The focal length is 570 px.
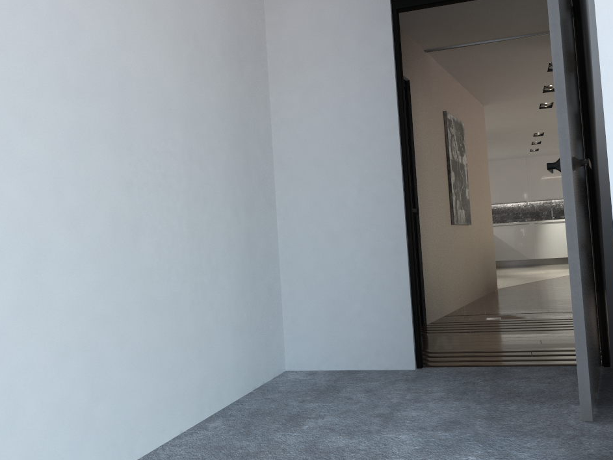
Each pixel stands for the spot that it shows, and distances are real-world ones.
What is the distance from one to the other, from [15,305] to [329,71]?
2206 mm

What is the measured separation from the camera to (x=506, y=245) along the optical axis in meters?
12.6

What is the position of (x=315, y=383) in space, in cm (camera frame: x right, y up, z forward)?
(5, -80, 301)

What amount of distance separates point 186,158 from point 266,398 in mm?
1191

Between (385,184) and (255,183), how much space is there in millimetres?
720

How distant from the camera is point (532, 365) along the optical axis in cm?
298

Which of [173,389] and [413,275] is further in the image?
[413,275]

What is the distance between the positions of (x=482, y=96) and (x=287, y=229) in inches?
185

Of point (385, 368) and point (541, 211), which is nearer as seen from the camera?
point (385, 368)

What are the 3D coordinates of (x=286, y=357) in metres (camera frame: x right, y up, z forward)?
(-0.11, -0.75, 3.38)

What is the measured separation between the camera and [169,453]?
2.13 m

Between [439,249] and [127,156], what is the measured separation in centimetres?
366

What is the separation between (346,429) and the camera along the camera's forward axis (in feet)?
7.22

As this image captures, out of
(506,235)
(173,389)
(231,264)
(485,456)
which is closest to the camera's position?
(485,456)

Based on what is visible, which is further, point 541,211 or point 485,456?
point 541,211

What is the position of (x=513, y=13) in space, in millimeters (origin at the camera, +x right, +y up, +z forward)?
(1670, 1755, 4468)

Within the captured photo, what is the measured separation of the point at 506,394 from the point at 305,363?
1.23 meters

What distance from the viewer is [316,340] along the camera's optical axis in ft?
10.9

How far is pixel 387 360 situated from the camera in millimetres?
3171

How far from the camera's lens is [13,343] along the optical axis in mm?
1641

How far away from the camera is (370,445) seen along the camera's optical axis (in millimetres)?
2003

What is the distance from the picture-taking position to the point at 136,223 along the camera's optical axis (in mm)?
2175

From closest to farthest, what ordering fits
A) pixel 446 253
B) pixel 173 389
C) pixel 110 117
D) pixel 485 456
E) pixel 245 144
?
pixel 485 456 < pixel 110 117 < pixel 173 389 < pixel 245 144 < pixel 446 253
